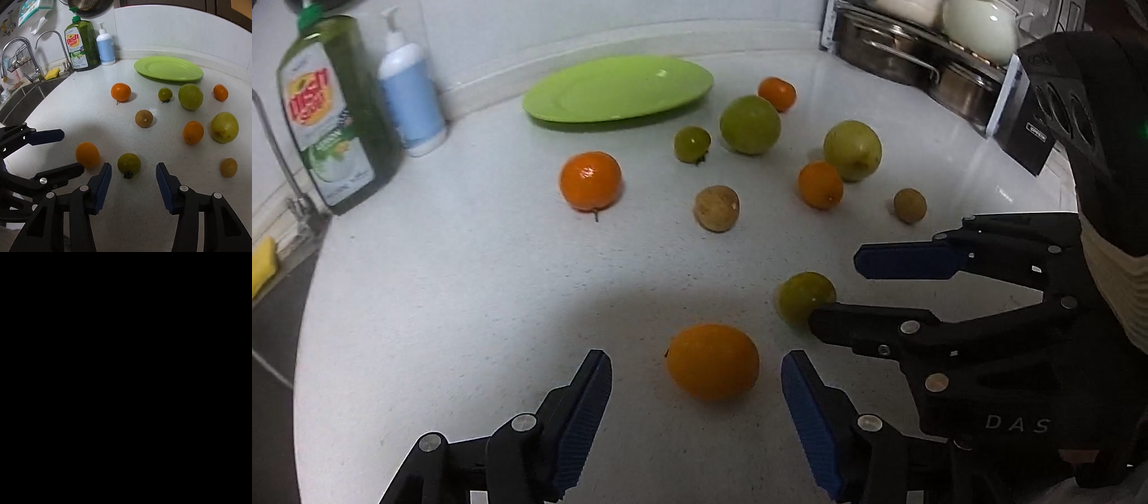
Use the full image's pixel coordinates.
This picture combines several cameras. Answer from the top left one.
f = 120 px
> What's the depth of pixel [202, 81] in this frame in metres?
0.286
> What is the depth value of pixel [220, 93] in metres?
0.205
> Depth ordering question: pixel [202, 98] in front of pixel [226, 163] relative to the camera? Reply YES or NO.
NO
> Tell me the distance from the viewpoint to the small green tomato-like fruit at [129, 163]. [metres]
0.132
> For this image, determine the depth of pixel [170, 36]. [metres]
0.345
> How far is pixel [66, 124] from where the picture was taken in metres?
0.229
> How far does the camera sit from pixel [194, 186] in metres?
0.119
